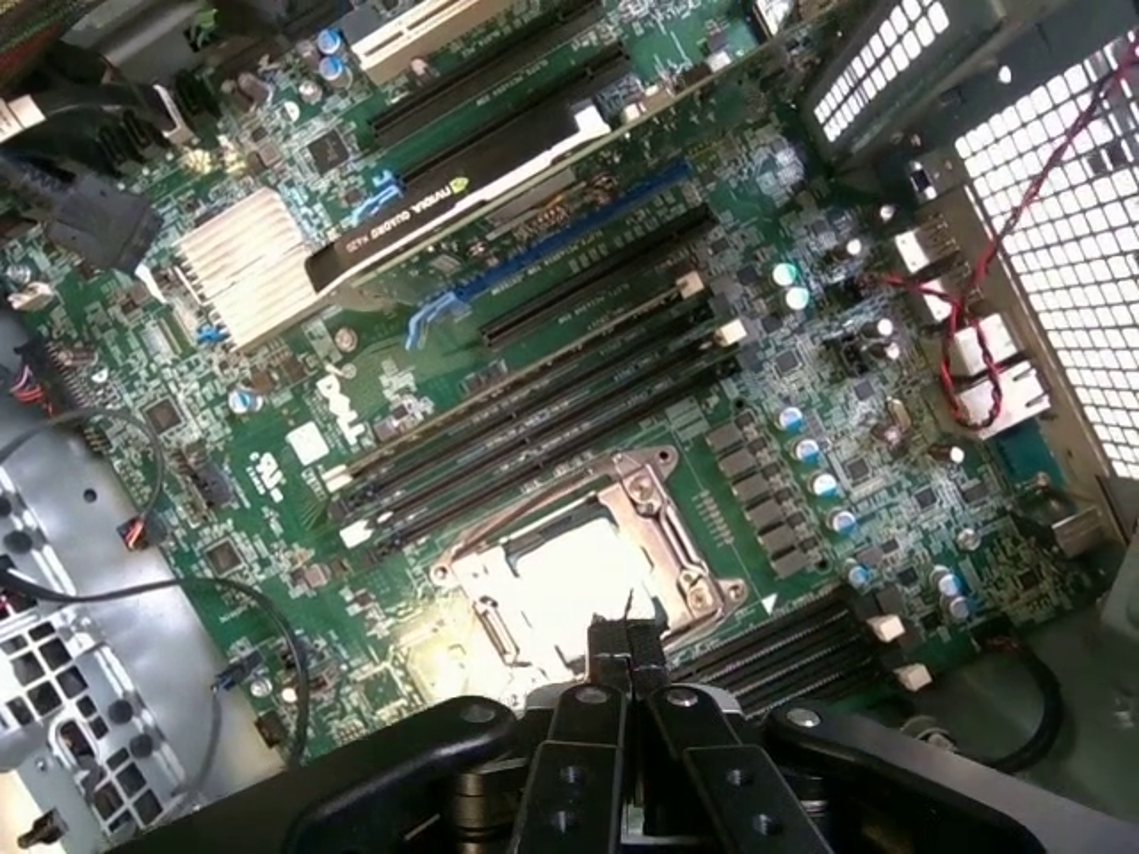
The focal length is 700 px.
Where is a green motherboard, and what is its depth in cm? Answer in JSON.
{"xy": [682, 413], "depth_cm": 25.3}
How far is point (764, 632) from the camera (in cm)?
25.5
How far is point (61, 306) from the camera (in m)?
0.265
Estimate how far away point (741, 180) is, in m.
0.244
